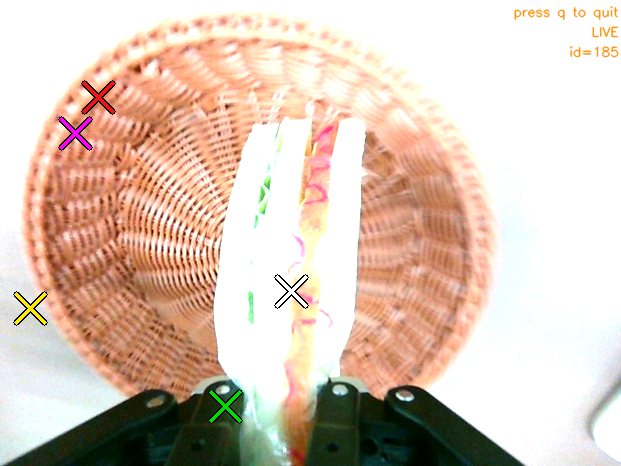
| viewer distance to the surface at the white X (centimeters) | 12.2 |
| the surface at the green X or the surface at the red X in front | surface at the green X |
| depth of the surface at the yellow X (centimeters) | 32.5 |
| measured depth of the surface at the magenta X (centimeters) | 22.0 |
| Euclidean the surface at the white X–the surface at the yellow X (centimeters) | 31.6 |
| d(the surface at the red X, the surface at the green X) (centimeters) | 19.1 |
